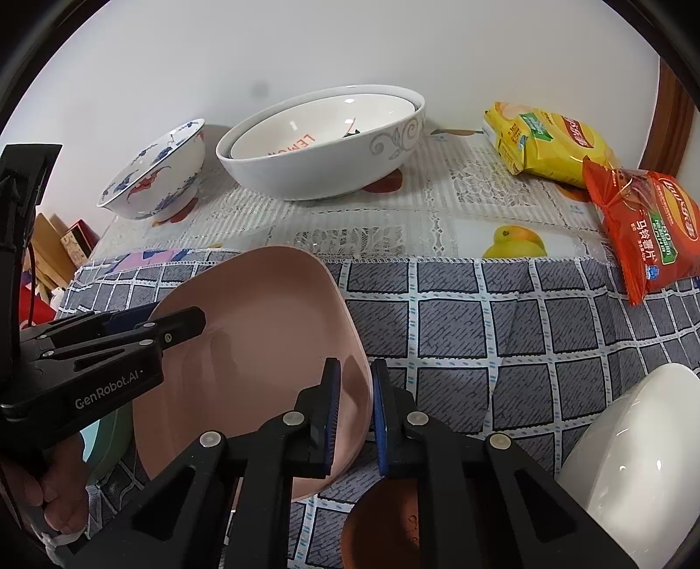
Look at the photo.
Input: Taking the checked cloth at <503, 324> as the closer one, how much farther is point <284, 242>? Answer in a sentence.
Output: Seen from the camera, point <284, 242> lies further off than the checked cloth at <503, 324> by about 6 centimeters.
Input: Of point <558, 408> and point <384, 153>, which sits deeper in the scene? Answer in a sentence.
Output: Comparing point <384, 153> and point <558, 408>, the more distant object is point <384, 153>.
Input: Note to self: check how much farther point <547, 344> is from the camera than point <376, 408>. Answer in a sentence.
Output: The depth gap between point <376, 408> and the farther point <547, 344> is 4 centimeters.
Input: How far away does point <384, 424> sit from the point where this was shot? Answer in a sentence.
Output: Point <384, 424> has a depth from the camera of 8 centimeters.
